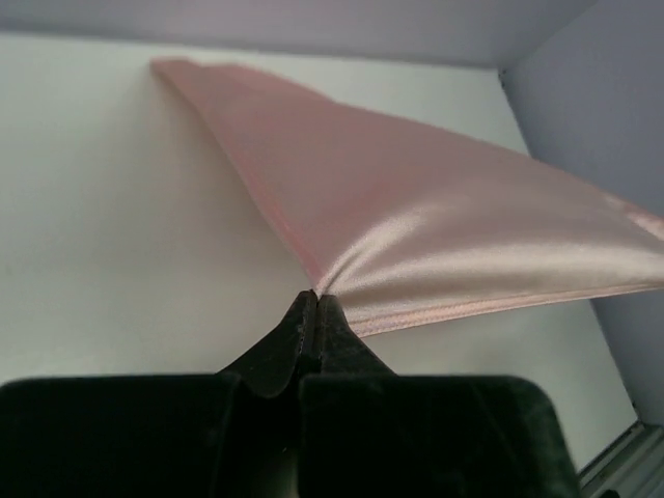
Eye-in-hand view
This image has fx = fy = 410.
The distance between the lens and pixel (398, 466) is 3.0cm.
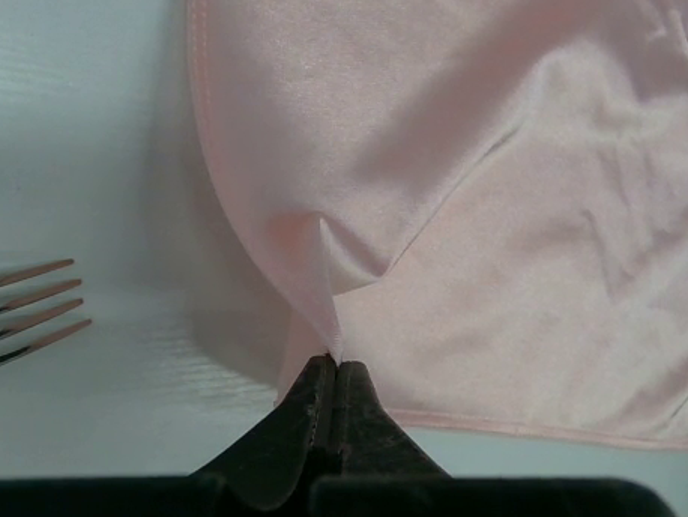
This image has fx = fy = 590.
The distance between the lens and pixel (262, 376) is 21.2cm.
